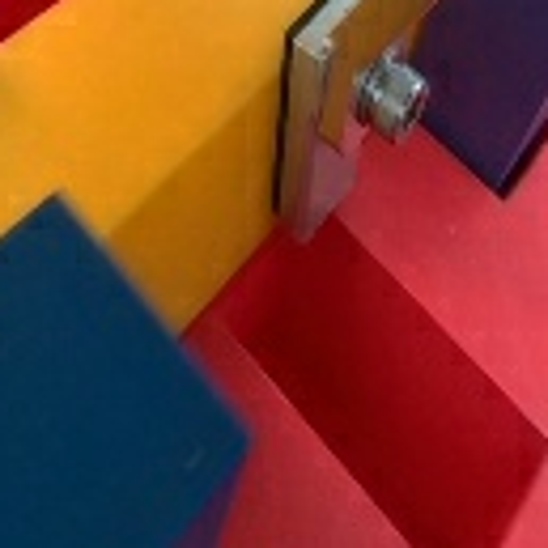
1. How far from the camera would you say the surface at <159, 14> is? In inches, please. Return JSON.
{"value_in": 4.5}
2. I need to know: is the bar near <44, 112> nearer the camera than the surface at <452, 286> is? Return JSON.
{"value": true}
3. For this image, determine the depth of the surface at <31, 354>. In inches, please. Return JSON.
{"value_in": 2.5}
